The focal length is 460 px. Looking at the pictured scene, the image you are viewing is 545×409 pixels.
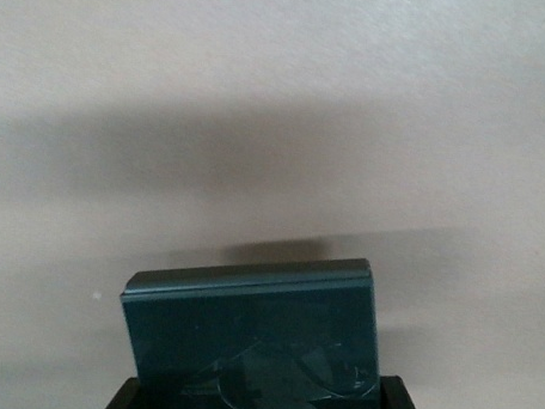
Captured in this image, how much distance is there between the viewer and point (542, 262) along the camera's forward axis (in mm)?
164

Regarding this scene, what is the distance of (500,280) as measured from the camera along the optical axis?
0.547 ft

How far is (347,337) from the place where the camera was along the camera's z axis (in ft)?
0.42

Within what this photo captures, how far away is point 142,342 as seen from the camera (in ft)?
0.45

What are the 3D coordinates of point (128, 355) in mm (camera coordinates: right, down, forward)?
(-58, 61, 186)

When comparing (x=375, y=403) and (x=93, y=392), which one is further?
(x=93, y=392)

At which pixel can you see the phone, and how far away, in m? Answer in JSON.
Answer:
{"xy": [251, 353], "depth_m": 0.132}

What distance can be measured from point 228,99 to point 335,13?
1.72 inches

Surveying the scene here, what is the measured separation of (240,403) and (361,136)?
9.4cm

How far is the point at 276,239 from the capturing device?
169mm

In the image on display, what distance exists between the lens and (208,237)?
170mm

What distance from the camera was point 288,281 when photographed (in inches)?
5.02

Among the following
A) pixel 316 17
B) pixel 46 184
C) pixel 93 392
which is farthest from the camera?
pixel 93 392

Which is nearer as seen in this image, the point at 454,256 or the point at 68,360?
the point at 454,256

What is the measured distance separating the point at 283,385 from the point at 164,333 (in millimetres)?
38

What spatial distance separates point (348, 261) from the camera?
135mm

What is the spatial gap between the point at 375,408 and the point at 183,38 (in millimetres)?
130

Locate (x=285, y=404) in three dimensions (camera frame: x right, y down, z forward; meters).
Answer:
(0.004, 0.060, 0.135)
